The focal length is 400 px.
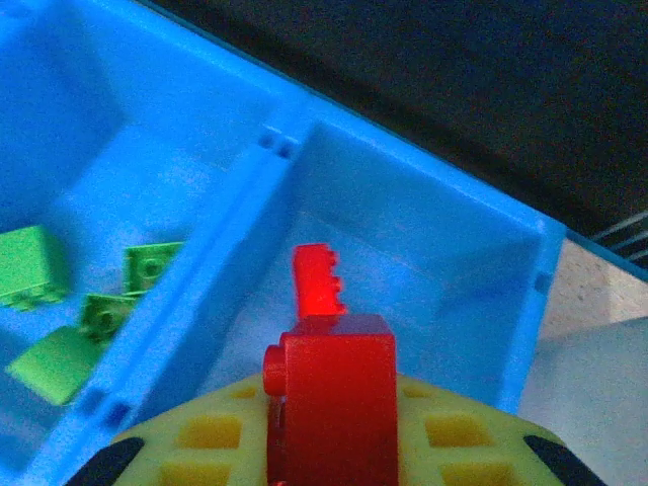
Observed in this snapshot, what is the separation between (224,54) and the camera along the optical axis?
208 millimetres

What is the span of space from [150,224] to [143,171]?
0.140 feet

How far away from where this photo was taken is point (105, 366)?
15.1 cm

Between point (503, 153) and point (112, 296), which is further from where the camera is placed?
point (503, 153)

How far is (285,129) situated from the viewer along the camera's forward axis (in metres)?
0.199

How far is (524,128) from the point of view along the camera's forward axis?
293 millimetres

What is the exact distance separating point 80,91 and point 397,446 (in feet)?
0.927

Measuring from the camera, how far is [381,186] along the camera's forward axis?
0.229 metres

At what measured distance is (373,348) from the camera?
0.066m

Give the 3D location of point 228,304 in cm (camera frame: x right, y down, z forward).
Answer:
(-5.3, 3.1, 21.8)

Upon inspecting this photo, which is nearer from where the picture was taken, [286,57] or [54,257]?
[54,257]

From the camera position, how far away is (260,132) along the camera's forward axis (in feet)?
0.644

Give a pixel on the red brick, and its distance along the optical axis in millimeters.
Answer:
[330, 395], 65 millimeters

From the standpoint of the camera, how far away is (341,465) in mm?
64

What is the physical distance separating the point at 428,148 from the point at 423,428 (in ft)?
1.066

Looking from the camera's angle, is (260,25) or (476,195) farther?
(260,25)

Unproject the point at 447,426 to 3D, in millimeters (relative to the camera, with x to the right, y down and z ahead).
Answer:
(22, 32, 71)

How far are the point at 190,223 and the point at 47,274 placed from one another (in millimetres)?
93
